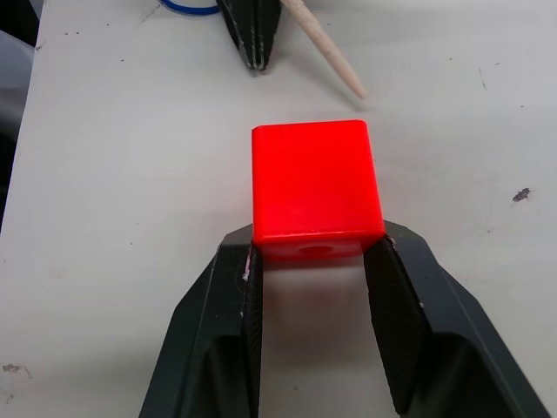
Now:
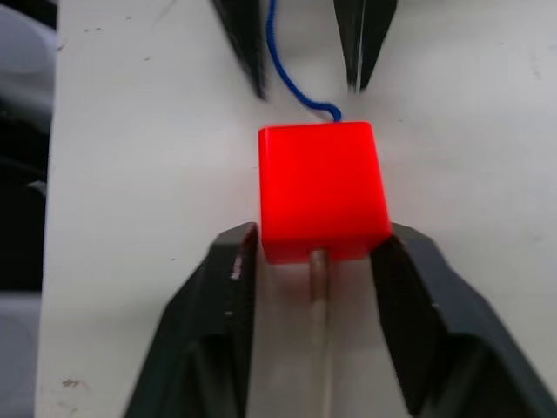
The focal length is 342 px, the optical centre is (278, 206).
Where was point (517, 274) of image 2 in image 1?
[469, 261]
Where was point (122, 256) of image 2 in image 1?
[79, 240]
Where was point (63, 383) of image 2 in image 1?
[4, 368]
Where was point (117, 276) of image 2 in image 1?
[72, 260]
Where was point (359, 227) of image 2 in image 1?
moved
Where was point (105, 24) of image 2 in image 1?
[84, 29]
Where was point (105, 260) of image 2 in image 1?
[62, 244]
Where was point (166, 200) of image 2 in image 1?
[129, 188]
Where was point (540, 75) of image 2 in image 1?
[488, 83]
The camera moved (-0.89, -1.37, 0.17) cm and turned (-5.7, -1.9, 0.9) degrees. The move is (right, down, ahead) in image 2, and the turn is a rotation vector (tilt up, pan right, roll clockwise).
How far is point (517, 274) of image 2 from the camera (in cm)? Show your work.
In image 1: (469, 261)
Lens distortion: small
With the camera's turn undone = (469, 261) rotated by (5.7, 1.9, -0.9) degrees = (483, 224)
Disparity in y = 224 - 274 = -50 px
Pixels from centre = 224 - 206 = 18 px
Depth = (focal length × move down - pixels from centre × move ahead) / disparity = (342 × (-1.37) - 18 × 0.17) / (-50) = (-468.54 - 3.06) / (-50) = -471.6 / (-50) = 9.4 cm
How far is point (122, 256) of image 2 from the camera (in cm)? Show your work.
In image 1: (79, 240)
Lens distortion: small
With the camera's turn undone = (79, 240) rotated by (5.7, 1.9, -0.9) degrees = (95, 209)
Disparity in y = 209 - 256 = -47 px
Pixels from centre = 209 - 206 = 3 px
Depth = (focal length × move down - pixels from centre × move ahead) / disparity = (342 × (-1.37) - 3 × 0.17) / (-47) = (-468.54 - 0.51) / (-47) = -469.05 / (-47) = 10.0 cm
